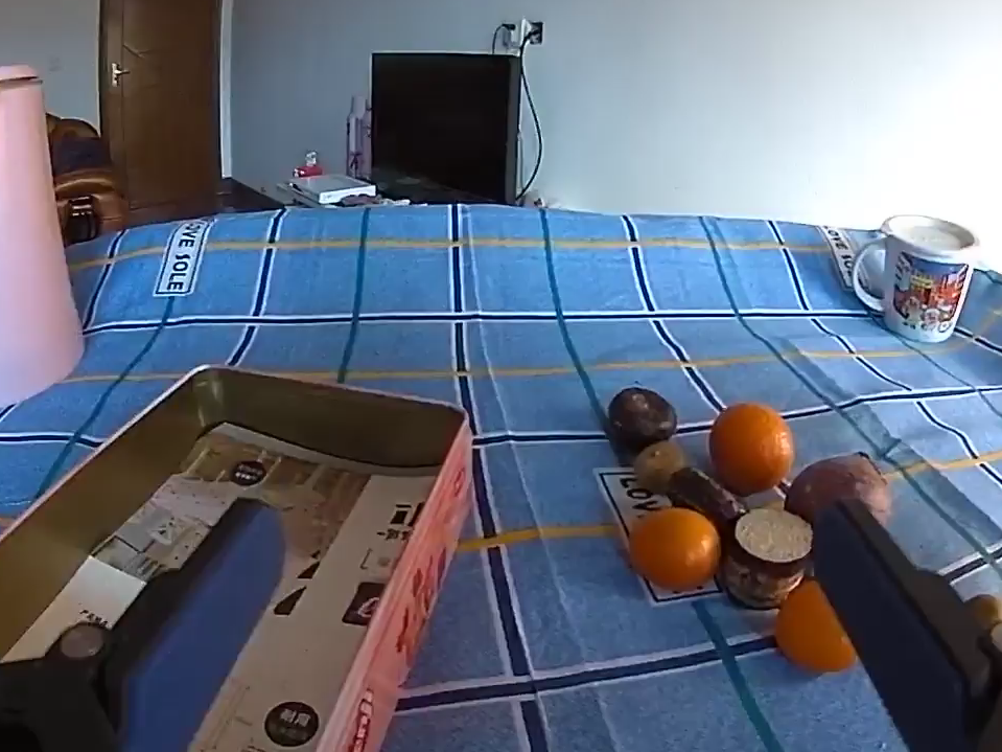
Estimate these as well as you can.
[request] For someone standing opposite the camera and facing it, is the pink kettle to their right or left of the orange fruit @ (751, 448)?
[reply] Right.
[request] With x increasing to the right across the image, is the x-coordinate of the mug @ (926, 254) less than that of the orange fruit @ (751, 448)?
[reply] No.
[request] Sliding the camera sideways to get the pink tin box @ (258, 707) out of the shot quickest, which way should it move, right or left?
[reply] Right.
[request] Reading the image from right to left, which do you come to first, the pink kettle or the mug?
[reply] The mug.
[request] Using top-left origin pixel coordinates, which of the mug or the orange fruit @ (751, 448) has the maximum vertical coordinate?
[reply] The orange fruit.
